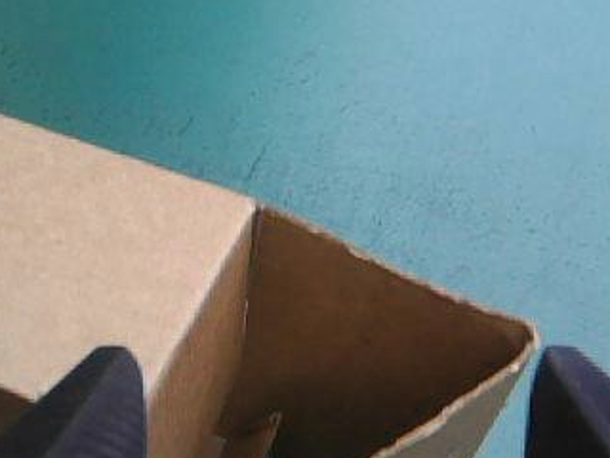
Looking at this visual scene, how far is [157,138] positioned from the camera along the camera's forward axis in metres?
0.534

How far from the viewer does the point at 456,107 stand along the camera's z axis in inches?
22.18

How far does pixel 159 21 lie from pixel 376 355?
0.297 metres

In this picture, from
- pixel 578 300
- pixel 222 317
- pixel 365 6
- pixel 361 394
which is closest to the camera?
pixel 222 317

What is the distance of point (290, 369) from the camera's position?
0.396 meters

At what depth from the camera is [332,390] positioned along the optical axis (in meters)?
0.395

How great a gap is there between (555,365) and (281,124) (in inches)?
17.46

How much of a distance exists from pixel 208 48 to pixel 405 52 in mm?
121

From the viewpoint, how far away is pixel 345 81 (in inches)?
22.24

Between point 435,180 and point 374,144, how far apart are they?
0.041 meters

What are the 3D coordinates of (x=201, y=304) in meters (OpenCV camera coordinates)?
(-0.033, 0.023, 0.298)

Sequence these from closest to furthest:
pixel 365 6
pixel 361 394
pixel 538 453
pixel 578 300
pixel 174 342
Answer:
pixel 538 453 < pixel 174 342 < pixel 361 394 < pixel 578 300 < pixel 365 6

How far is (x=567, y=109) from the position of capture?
57.0 cm

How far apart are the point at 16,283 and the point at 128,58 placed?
29.2 centimetres

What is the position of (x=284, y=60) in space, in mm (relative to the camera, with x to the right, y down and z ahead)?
(-12, -103, 567)

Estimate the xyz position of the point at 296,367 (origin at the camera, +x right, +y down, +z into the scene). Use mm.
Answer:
(-3, 57, 393)

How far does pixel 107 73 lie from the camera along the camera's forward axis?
55.1 centimetres

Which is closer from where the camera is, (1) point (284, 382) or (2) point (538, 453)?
(2) point (538, 453)

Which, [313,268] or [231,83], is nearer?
[313,268]

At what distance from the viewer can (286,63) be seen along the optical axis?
1.858 feet

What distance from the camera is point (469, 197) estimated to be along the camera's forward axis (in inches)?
21.15

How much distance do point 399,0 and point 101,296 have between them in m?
0.369

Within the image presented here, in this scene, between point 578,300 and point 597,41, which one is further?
point 597,41
